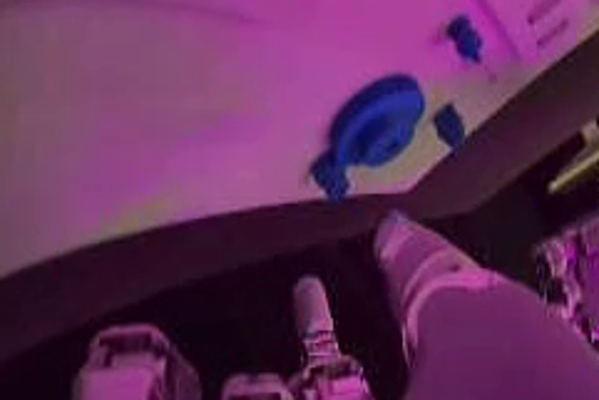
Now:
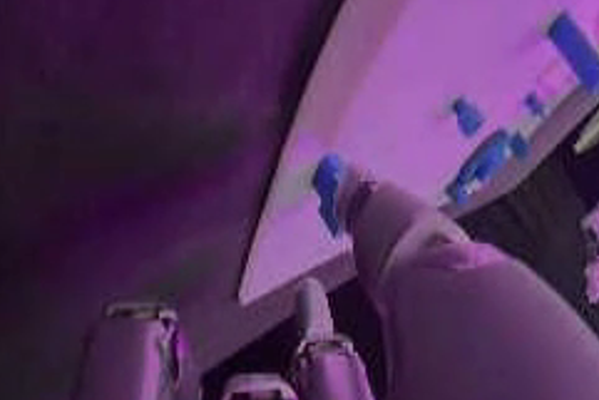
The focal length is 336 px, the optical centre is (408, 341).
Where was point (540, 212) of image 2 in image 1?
[502, 248]
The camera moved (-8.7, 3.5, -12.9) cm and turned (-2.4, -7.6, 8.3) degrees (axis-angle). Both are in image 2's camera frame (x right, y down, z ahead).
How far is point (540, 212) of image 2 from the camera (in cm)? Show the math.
In image 1: (502, 248)
Lens distortion: too large to triangulate
Depth ≈ 162.7 cm
